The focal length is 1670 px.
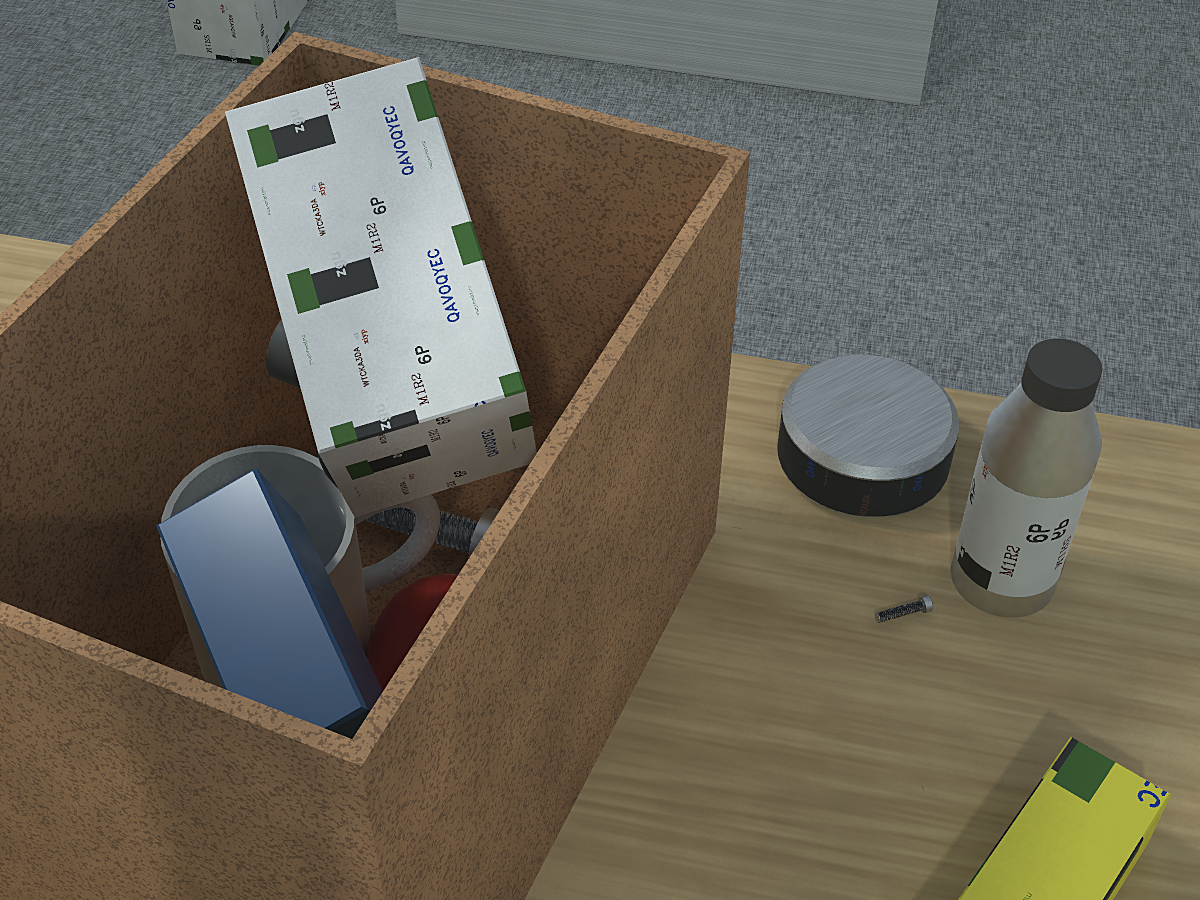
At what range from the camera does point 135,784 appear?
512mm

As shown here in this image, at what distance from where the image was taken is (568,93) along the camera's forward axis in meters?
2.622

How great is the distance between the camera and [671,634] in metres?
0.749

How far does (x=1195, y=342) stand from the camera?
2234 mm

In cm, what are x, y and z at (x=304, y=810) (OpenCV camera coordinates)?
(-8.4, 10.3, 47.5)

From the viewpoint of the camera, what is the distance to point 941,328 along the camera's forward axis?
2.248 m

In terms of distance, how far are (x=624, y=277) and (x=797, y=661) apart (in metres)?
0.188

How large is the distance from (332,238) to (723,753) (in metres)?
0.289

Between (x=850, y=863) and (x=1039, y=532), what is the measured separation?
0.538ft

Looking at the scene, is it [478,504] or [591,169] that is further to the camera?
[478,504]

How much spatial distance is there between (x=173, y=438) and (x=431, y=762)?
0.244 metres

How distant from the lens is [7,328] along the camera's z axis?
0.560 meters

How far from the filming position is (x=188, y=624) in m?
0.645

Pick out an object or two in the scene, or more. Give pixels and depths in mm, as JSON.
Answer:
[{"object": "box", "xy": [382, 288], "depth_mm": 544}, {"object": "block", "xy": [269, 606], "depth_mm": 549}]

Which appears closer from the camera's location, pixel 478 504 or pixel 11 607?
pixel 11 607

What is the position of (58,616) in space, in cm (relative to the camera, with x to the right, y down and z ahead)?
(-20.9, 6.4, 64.3)

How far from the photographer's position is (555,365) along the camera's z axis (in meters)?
0.750

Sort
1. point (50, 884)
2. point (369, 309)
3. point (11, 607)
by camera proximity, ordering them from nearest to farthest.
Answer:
point (11, 607), point (369, 309), point (50, 884)
